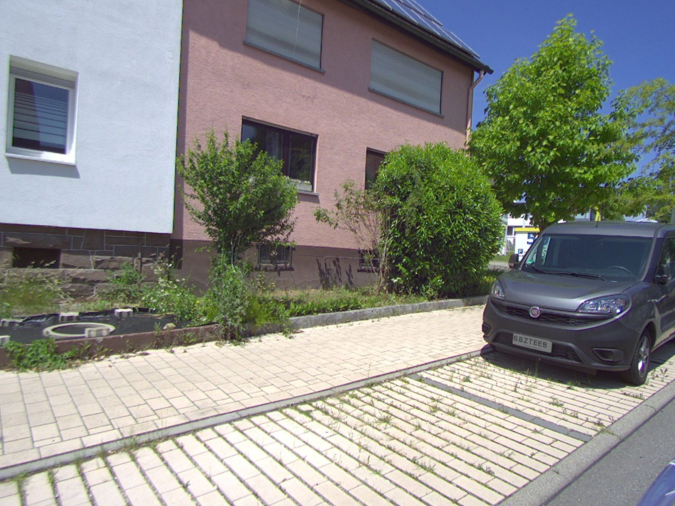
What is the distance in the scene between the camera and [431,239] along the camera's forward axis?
8787 millimetres

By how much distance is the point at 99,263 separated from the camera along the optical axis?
289 inches

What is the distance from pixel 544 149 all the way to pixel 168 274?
1079cm

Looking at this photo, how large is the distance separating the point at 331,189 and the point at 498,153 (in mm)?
5333

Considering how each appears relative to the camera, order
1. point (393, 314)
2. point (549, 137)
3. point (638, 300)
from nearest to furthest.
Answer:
point (638, 300) → point (393, 314) → point (549, 137)

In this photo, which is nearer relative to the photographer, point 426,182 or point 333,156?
point 426,182

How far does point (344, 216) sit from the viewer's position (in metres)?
9.60

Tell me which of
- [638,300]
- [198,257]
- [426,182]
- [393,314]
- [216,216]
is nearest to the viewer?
[638,300]

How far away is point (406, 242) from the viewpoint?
9.16 m

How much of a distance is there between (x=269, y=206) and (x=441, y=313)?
376cm

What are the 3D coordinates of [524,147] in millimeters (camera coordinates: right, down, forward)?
(5886, -3203, 13849)

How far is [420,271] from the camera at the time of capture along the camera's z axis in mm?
9092

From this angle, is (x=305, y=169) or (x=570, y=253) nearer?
(x=570, y=253)

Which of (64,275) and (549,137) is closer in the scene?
(64,275)

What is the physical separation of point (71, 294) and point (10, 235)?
1225mm

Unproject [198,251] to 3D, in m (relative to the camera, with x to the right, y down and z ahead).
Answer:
(-2.67, -0.04, 8.43)

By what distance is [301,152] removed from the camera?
1033cm

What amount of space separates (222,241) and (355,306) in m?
2.44

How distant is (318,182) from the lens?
10.3 meters

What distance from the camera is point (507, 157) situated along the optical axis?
1228 cm

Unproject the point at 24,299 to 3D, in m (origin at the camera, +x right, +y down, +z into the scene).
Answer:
(-4.46, 0.64, 6.21)

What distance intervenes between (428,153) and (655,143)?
435 cm

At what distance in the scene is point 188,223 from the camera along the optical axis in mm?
8262
